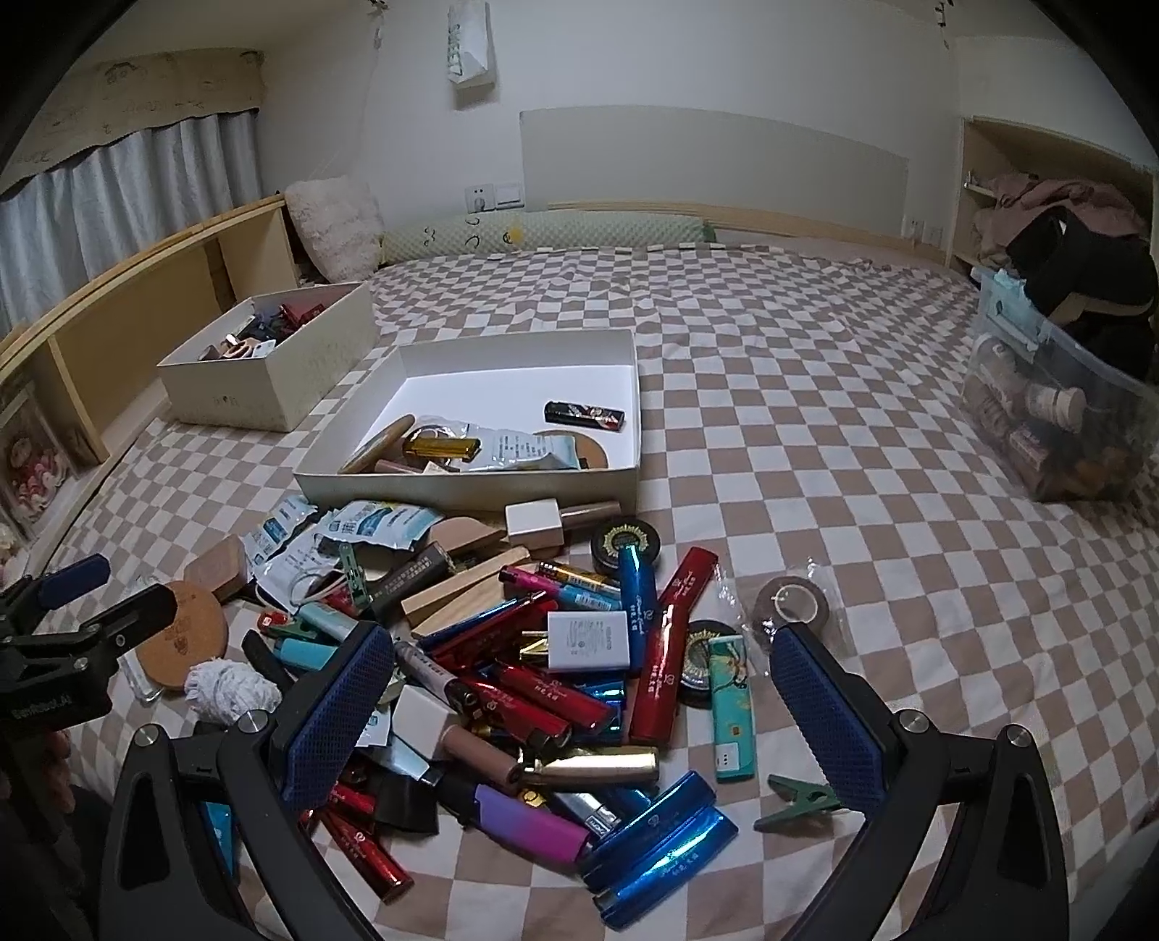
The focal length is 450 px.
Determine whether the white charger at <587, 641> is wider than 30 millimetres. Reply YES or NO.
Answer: YES.
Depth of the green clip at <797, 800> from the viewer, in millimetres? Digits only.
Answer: 168
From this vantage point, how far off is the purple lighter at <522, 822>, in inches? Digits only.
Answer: 6.7
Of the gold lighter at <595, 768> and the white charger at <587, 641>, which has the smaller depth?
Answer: gold lighter
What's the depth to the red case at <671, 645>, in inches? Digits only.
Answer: 9.4
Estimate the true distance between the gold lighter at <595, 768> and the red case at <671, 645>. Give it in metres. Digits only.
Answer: 0.081
